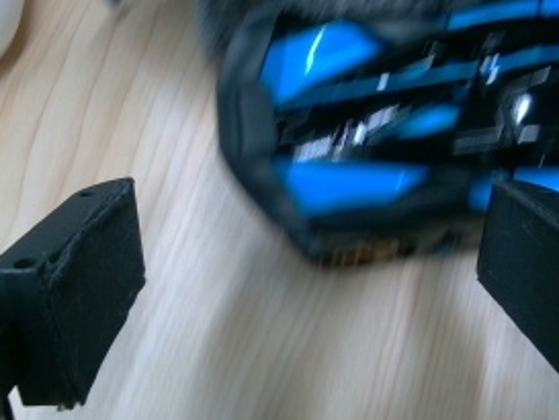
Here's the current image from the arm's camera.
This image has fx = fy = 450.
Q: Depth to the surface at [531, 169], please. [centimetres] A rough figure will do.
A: 10 centimetres
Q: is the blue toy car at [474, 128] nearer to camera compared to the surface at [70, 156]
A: Yes
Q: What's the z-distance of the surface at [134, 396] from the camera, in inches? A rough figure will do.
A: 5 inches
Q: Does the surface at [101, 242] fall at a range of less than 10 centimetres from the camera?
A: Yes
